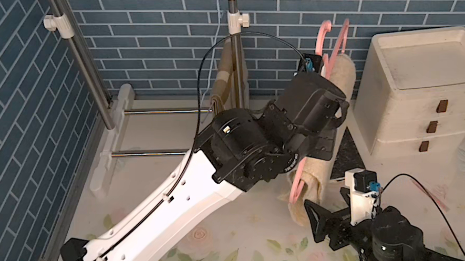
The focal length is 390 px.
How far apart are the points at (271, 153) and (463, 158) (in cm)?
86.5
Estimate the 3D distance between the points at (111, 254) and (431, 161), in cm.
90.4
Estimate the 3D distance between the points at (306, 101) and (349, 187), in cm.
27.8
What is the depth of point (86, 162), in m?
1.132
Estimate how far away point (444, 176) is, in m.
1.046
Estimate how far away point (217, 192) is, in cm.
40.6
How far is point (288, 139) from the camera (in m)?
0.441
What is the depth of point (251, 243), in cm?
92.7
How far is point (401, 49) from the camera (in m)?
1.023
